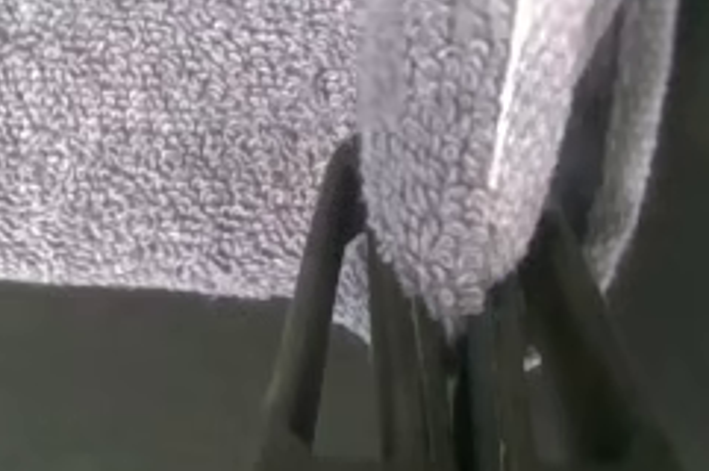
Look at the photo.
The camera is 127 millimeters above the table.
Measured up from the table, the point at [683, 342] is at 0 millimeters.
